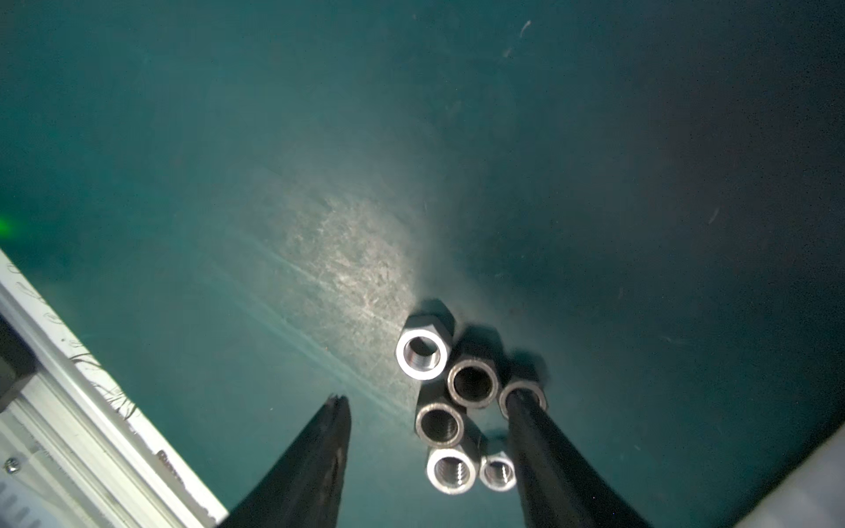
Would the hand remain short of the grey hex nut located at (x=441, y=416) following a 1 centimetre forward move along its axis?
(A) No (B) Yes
(B) Yes
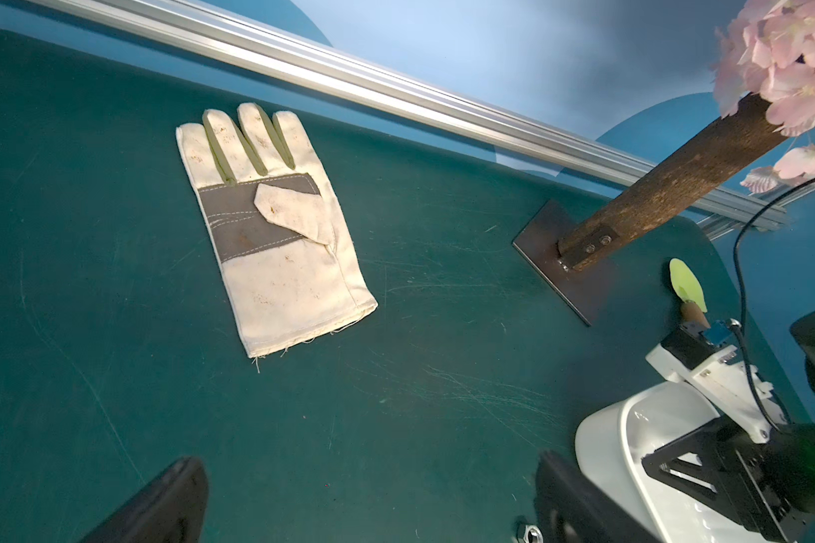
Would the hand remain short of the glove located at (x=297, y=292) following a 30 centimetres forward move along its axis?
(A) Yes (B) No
(B) No
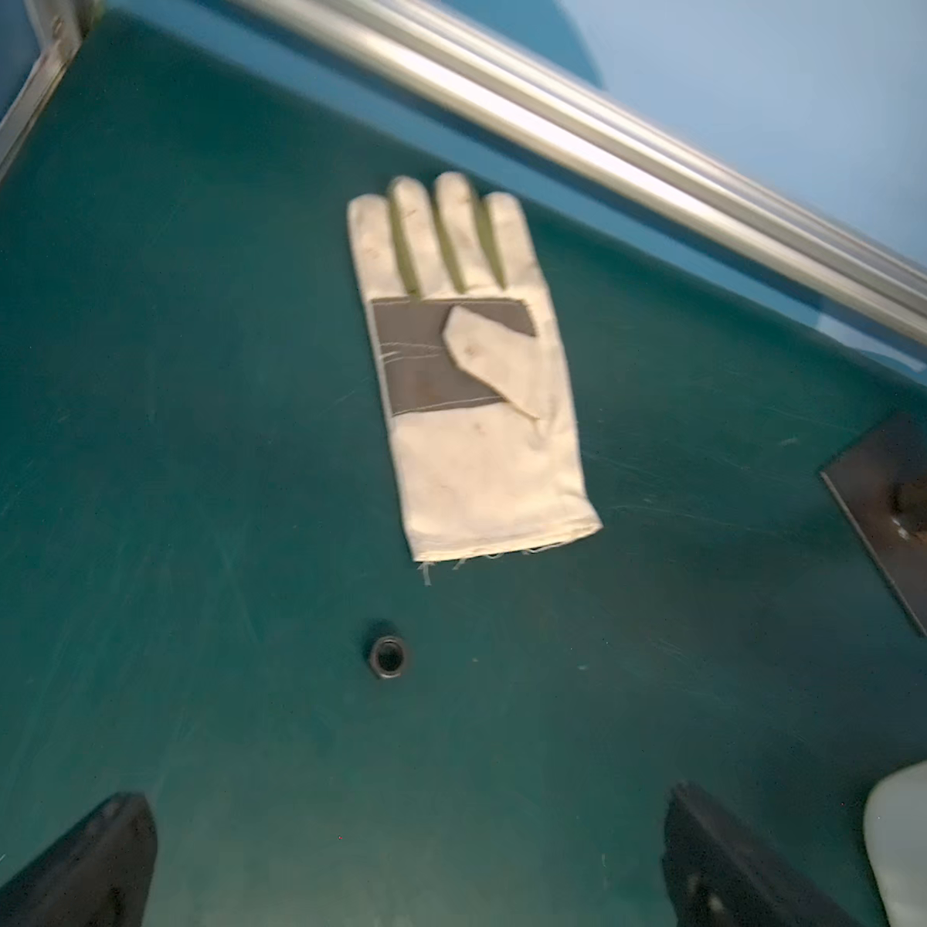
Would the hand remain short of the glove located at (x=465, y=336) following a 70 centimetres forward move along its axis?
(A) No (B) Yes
(A) No
